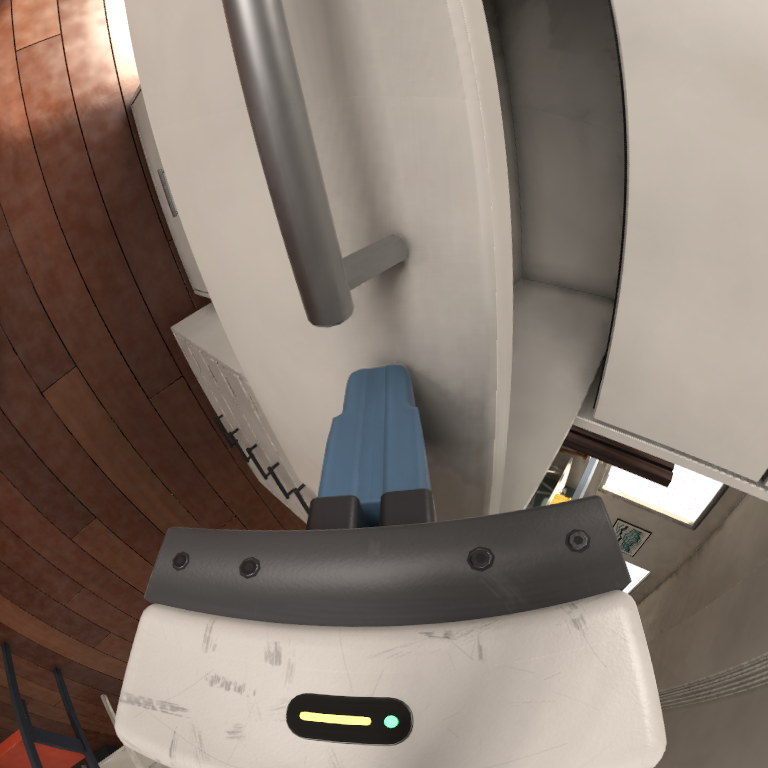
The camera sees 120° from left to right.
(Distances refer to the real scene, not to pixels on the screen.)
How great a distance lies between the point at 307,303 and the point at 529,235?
0.547 metres

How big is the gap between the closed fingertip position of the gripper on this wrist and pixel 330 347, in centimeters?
3.6

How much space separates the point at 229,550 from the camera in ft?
0.214

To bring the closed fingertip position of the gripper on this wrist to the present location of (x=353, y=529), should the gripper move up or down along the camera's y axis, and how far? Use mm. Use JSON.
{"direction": "down", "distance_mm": 19}

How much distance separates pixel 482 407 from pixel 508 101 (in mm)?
517

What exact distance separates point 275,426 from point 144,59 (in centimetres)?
26.6

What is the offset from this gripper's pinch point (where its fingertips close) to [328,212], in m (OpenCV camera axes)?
(-0.012, -0.043, -0.064)

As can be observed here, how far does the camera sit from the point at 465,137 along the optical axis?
2.40 inches

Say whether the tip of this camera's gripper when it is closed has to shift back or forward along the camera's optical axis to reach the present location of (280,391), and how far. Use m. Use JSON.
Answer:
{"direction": "forward", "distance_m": 0.087}

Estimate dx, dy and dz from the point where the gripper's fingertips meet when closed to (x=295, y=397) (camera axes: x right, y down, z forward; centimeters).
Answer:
(-5.2, -0.1, 7.5)

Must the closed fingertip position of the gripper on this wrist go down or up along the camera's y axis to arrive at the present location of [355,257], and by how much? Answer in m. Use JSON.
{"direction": "up", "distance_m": 0.038}

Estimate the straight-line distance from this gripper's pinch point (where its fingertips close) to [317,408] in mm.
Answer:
71

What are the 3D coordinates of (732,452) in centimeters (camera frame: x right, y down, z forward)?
(31.1, 6.1, 21.8)

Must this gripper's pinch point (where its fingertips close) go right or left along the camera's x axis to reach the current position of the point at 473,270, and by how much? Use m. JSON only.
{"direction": "right", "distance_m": 0.020}

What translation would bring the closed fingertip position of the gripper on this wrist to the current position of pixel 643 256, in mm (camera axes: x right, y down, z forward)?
(186, -101, 77)

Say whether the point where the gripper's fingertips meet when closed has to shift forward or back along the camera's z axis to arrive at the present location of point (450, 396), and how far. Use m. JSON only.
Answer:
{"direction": "back", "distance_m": 0.018}

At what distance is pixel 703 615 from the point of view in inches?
80.78

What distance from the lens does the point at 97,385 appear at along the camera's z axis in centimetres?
78.6

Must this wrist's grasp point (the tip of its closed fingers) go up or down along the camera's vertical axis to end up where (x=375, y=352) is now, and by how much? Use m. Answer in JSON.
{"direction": "up", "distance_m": 0.020}

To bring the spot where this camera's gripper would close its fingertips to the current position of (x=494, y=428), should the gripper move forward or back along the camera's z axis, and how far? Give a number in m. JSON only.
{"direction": "back", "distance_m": 0.021}
